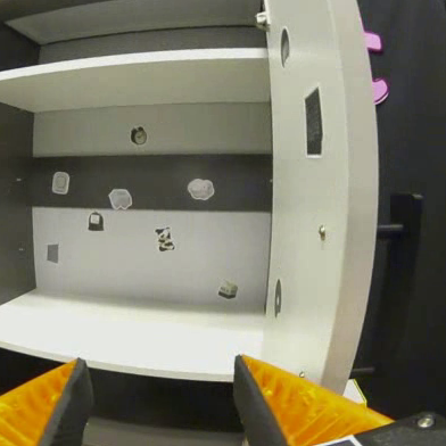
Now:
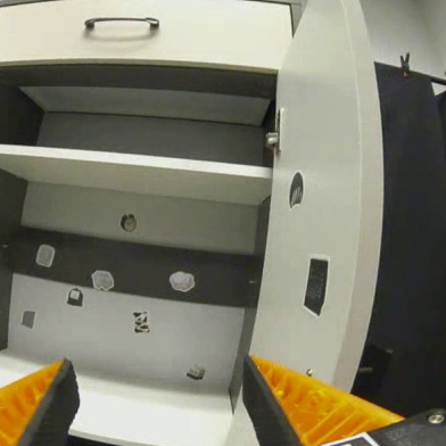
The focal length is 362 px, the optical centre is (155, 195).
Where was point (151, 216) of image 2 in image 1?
[160, 125]
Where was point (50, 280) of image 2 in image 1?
[68, 208]
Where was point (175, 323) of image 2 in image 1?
[200, 236]
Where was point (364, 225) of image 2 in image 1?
[340, 29]
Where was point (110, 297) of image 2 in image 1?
[131, 216]
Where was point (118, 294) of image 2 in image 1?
[138, 211]
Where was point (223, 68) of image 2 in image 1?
out of view
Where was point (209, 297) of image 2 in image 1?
[230, 204]
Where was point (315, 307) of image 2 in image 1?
[317, 149]
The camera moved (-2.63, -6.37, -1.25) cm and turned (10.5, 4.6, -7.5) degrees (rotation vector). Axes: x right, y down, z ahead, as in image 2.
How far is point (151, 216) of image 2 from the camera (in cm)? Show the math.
Same point in image 1: (160, 125)
Lens distortion: too large to triangulate
Depth: about 69.9 cm
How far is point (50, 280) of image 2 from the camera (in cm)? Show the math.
Same point in image 1: (68, 208)
Lens distortion: too large to triangulate
Depth: about 70.5 cm
